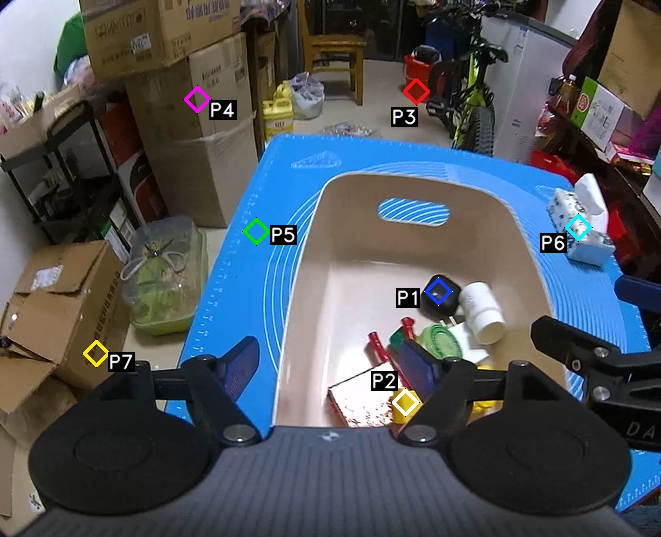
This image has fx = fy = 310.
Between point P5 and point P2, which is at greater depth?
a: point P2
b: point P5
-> b: point P5
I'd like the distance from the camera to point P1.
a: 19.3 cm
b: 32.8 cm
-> b: 32.8 cm
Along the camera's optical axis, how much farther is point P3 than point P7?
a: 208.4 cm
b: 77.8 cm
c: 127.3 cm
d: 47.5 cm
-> c: 127.3 cm
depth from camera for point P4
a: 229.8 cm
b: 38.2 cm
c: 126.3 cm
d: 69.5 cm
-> d: 69.5 cm
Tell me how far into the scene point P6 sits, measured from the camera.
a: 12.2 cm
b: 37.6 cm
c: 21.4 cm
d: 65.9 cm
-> b: 37.6 cm
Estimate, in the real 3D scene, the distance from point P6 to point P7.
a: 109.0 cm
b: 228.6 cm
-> a: 109.0 cm
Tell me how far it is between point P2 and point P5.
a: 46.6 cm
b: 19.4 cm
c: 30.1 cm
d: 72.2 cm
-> c: 30.1 cm
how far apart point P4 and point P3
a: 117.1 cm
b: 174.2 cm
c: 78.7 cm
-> b: 174.2 cm
